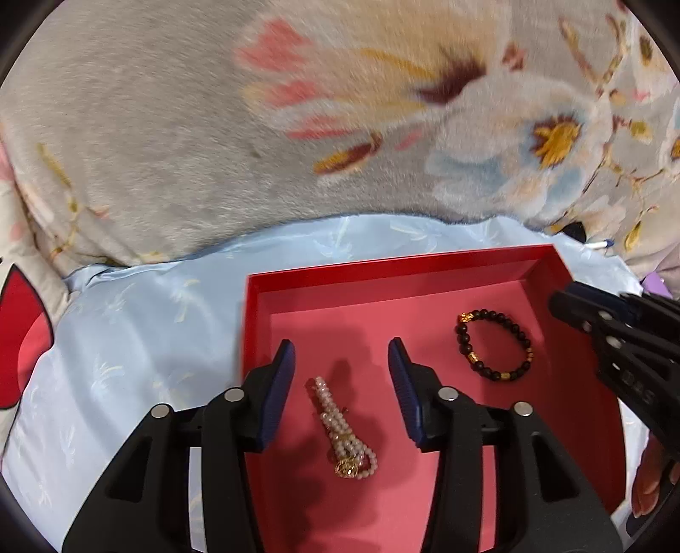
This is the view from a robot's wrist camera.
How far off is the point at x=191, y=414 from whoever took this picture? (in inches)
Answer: 2.8
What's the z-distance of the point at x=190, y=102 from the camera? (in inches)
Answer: 5.0
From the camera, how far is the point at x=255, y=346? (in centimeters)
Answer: 14.2
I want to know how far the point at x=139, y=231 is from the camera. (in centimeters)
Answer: 21.3
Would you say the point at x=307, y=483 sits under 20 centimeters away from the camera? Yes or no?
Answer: yes
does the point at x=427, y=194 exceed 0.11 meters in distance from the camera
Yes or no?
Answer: yes
